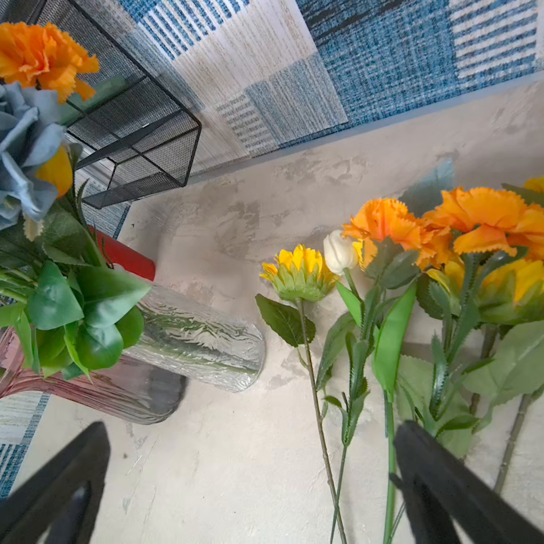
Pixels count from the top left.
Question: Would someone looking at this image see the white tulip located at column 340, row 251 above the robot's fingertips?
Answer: yes

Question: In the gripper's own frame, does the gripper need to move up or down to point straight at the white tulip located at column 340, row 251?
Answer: down

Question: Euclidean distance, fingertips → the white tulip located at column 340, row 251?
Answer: around 25.0 cm

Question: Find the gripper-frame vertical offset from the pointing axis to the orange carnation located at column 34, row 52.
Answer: up 11.6 cm

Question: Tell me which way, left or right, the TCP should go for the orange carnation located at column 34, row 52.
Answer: left

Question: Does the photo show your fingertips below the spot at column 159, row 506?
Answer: no

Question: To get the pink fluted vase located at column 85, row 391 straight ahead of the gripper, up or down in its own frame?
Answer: down

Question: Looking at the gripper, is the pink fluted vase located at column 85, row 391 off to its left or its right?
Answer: left

